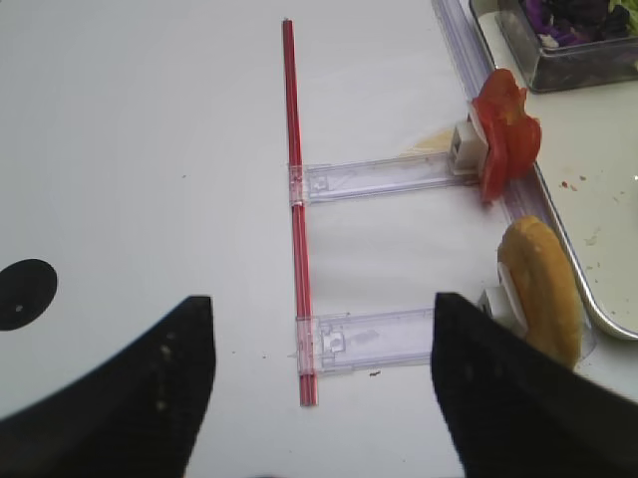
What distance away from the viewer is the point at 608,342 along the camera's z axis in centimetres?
31.4

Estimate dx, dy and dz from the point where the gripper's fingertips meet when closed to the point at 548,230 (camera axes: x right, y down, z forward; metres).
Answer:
(0.120, -0.020, 0.140)

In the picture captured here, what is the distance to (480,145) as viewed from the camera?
362 mm

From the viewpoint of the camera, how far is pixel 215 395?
32.3 cm

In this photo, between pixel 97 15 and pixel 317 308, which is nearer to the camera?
pixel 317 308

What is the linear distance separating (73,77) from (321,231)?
0.336m

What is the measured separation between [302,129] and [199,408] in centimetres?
35.7

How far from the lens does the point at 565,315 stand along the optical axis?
23.9cm

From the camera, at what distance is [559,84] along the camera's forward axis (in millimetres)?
427

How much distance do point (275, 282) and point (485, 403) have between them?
28.3 centimetres

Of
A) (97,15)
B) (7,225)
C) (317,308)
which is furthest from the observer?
(97,15)

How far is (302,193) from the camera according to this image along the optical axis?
40.4 centimetres

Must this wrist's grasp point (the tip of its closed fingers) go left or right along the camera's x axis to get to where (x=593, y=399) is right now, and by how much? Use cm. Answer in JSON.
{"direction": "right", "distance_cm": 3.8}

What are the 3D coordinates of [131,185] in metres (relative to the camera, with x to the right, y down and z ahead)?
(-0.165, -0.026, 0.429)

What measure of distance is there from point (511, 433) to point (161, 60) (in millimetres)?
524

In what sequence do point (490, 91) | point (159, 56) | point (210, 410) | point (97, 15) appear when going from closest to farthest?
point (210, 410) < point (490, 91) < point (159, 56) < point (97, 15)

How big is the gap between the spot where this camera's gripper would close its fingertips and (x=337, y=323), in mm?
225

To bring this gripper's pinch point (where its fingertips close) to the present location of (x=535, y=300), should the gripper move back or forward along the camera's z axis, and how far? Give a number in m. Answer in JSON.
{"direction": "forward", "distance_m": 0.143}

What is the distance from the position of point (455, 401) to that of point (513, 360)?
2.5cm

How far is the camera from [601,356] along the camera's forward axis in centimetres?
31.0

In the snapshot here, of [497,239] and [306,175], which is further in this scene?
[306,175]

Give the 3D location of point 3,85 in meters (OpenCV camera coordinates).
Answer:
(-0.339, -0.140, 0.527)

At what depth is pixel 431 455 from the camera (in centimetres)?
29.0

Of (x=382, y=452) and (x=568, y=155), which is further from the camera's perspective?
(x=568, y=155)

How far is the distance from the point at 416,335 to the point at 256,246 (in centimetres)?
13.7

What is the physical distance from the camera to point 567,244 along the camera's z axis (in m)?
0.346

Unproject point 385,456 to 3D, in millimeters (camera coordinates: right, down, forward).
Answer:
(39, 143, 293)
